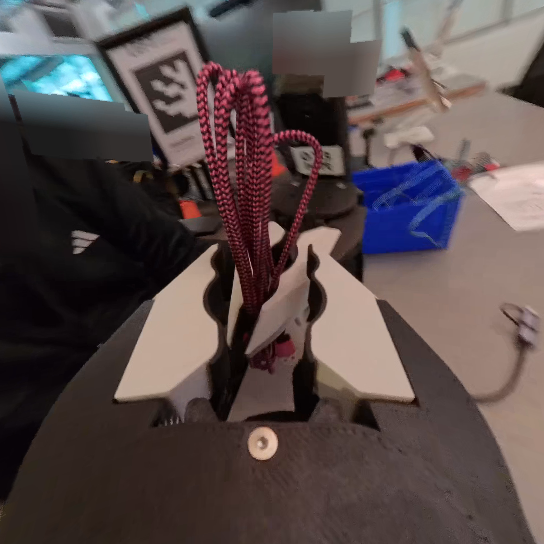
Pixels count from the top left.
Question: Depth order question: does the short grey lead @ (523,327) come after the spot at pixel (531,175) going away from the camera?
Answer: No

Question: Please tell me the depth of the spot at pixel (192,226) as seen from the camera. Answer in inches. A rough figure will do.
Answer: About 27 in from the camera.

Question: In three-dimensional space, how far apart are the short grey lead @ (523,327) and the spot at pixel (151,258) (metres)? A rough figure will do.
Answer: Just about 0.52 m.

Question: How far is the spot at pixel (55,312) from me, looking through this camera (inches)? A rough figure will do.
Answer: The depth is 11 in.

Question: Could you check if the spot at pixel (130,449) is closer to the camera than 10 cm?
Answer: Yes

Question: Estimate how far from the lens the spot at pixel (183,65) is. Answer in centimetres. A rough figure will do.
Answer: That's 64 cm.

